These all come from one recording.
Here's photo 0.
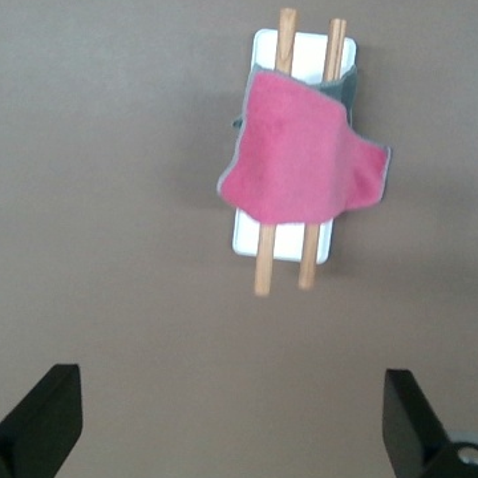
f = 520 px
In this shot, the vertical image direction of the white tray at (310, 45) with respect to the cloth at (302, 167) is up.
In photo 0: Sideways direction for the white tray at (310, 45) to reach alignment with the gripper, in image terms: left.
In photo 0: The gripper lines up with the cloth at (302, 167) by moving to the right.
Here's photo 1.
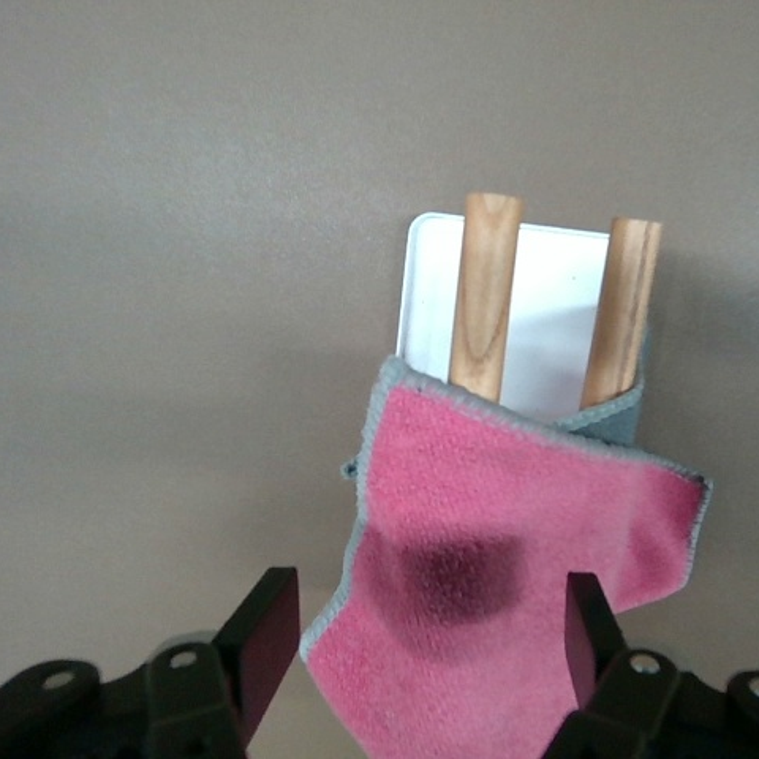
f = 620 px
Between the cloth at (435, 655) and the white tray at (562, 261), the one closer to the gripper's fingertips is the cloth.
